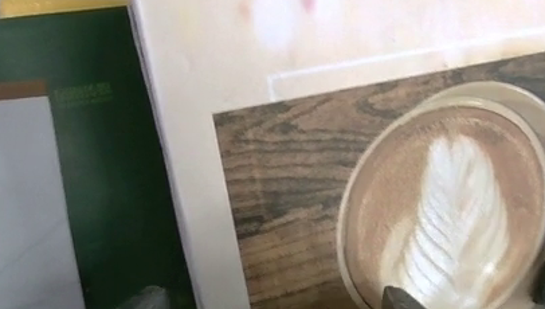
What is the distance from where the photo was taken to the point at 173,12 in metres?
0.121

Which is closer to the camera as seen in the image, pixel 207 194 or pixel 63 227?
pixel 207 194

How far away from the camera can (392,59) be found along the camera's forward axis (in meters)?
0.145

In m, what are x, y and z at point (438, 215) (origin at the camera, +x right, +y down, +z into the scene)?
(0.046, 0.017, 0.158)

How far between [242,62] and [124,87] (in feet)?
0.224

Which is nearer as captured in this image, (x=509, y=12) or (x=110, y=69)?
(x=509, y=12)

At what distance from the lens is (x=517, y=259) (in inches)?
6.71

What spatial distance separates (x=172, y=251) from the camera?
19.2cm

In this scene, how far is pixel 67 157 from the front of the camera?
0.572 feet

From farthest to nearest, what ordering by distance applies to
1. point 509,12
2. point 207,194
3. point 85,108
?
point 85,108
point 509,12
point 207,194

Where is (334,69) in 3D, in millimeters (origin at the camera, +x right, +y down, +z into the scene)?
(15, -20, 138)

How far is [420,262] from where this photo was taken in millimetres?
157

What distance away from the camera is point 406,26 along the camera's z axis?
145mm

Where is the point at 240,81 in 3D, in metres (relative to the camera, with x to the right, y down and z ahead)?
(-0.007, -0.016, 0.129)

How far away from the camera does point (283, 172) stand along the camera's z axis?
0.136 meters

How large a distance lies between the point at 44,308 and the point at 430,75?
0.126 m

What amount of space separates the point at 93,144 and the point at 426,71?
0.100 m

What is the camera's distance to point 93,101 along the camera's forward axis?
0.589 ft

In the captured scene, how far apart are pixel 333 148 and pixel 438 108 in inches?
1.29

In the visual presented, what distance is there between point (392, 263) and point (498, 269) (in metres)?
0.040

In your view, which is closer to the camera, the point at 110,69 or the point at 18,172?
the point at 18,172

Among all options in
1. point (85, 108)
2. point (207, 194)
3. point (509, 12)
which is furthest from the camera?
point (85, 108)
